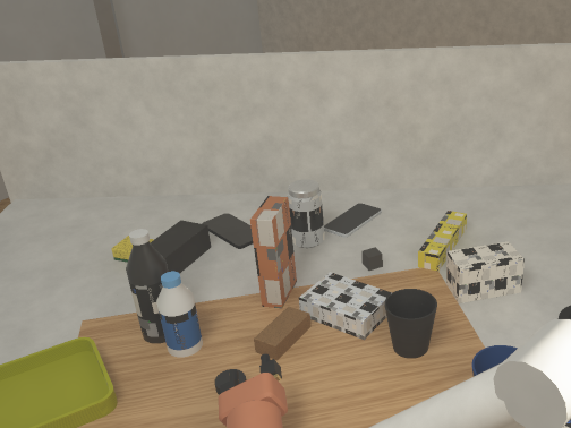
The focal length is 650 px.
<question>farther from camera: the cup seen at [410, 331] than the block seen at [372, 258]?
[a] Yes
[b] No</question>
<answer>[b]</answer>
<question>How far does the spot at pixel [284, 424] lie from the point of view of this shot?
[a] 943 millimeters
[b] 637 millimeters</question>
<answer>[a]</answer>
<question>How far is the box seen at [484, 272] away from the cup seen at [410, 331]?
[a] 357 millimeters
[b] 219 millimeters
[c] 948 millimeters
[d] 582 millimeters</question>
<answer>[b]</answer>
